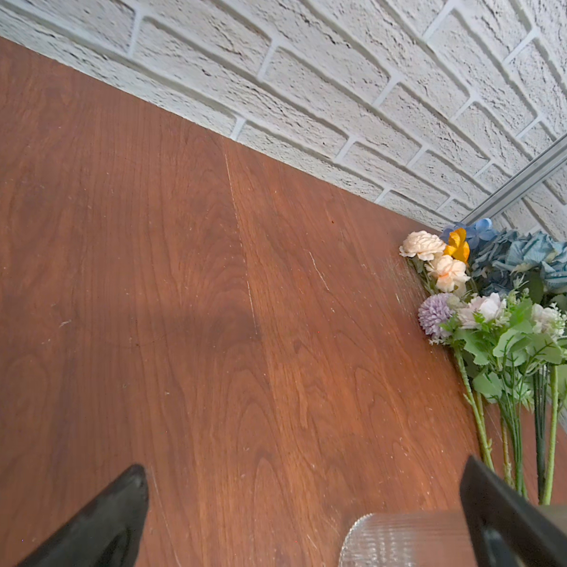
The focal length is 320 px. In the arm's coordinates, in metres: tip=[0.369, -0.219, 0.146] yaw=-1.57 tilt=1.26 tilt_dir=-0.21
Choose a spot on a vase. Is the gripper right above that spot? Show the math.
Vase: at (400, 539)
Where the gripper would land: (174, 531)
Offset right in the picture ≈ 0.158 m
Offset up in the picture ≈ 0.004 m
Picture right, in the arm's axes = (cos(yaw), sin(yaw)) = (cos(-1.57), sin(-1.57)) = (0.001, -1.000)
Picture up, in the arm's axes = (-sin(yaw), cos(yaw)) = (1.000, 0.001)
Move = offset right · picture right + offset up · picture up = 0.158 · (0.001, -1.000) + 0.004 · (1.000, 0.001) = (0.004, -0.158) m
New position = tip + move = (0.369, -0.219) + (0.004, -0.158) = (0.373, -0.377) m
Length of the move = √(0.004² + (-0.158)²) = 0.158 m
Lined up (within 0.02 m)? 0.158 ≥ 0.02, so no
